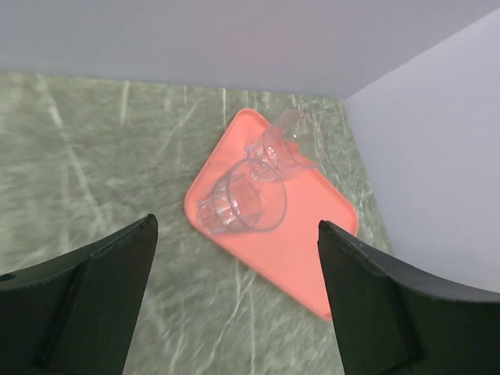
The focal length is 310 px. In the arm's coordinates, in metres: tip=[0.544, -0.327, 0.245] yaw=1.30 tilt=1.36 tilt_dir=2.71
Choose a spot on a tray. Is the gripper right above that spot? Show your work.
Tray: pixel (305, 258)
Spot straight below the gripper: (114, 275)
Offset right in the image ≈ 0.273 m
Offset up in the image ≈ 0.054 m
Image right, in the arm's axes = (cos(yaw), sin(yaw)) = (cos(1.30), sin(1.30)) = (0.267, 0.964)
Image up, in the arm's axes = (-sin(yaw), cos(yaw)) = (-0.964, 0.267)
Move = offset right × image right + offset up × image up = 0.273 × (0.267, 0.964) + 0.054 × (-0.964, 0.267) = (0.021, 0.278) m
New position = tip + move = (0.544, -0.327) + (0.021, 0.278) = (0.565, -0.049) m
Length of the move = √(0.021² + 0.278²) = 0.279 m
Lined up (within 0.02 m)? 0.279 ≥ 0.02, so no
